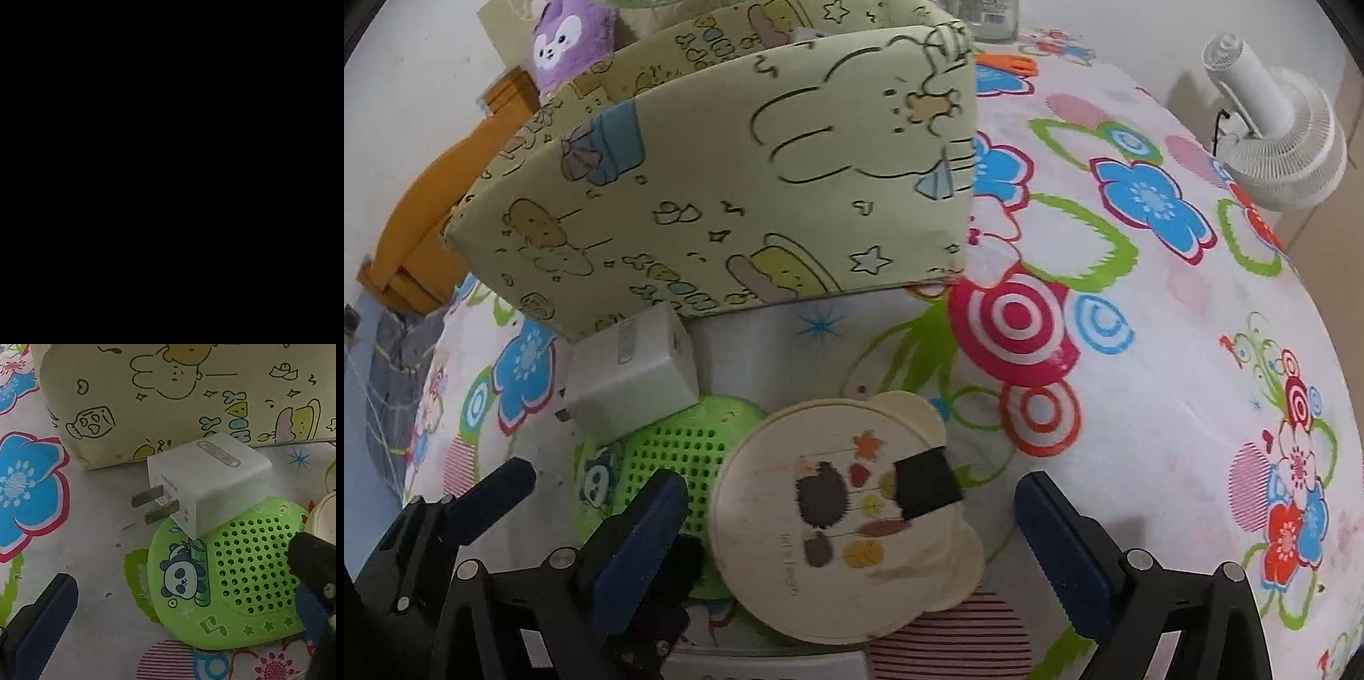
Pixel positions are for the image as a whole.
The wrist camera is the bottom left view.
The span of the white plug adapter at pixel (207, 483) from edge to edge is 4.9 cm.
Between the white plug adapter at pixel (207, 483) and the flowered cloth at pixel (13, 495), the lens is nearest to the white plug adapter.
